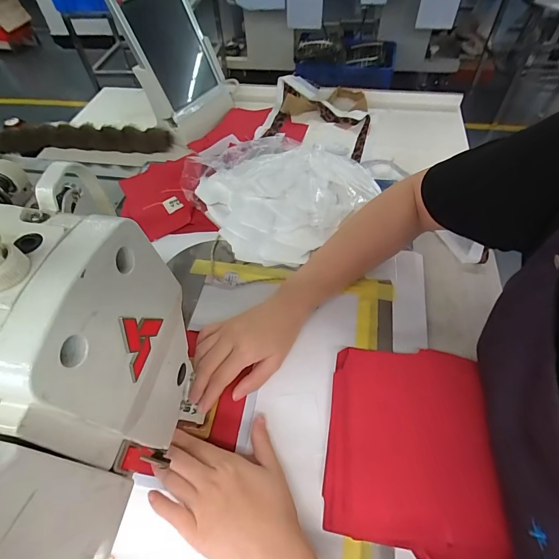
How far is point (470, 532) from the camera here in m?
0.28

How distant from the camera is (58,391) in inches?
5.47

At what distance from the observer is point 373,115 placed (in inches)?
28.45

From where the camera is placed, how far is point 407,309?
1.417 feet

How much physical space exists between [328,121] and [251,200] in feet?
1.04

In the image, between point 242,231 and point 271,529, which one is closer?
point 271,529

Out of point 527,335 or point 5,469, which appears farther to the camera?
point 527,335

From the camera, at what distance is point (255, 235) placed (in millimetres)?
494

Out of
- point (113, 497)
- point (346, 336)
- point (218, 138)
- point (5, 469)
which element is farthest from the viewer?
point (218, 138)

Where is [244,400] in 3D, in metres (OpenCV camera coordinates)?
(-0.036, 0.126, 0.364)

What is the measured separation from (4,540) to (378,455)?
0.27 meters

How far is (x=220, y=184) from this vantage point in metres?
0.53

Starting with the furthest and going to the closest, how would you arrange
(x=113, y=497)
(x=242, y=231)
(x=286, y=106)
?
(x=286, y=106) → (x=242, y=231) → (x=113, y=497)

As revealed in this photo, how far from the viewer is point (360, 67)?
2.38 meters

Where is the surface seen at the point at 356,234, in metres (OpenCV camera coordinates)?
(0.087, -0.051, 0.402)

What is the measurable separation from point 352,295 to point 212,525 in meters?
0.28

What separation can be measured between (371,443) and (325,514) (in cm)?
7.2

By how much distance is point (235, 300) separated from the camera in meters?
0.44

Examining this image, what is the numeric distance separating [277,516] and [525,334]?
0.24m

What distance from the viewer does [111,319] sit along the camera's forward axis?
168mm

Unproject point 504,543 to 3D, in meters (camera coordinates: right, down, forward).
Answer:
(0.174, 0.204, 0.274)

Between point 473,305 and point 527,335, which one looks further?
point 473,305

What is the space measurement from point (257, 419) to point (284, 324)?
0.324 feet
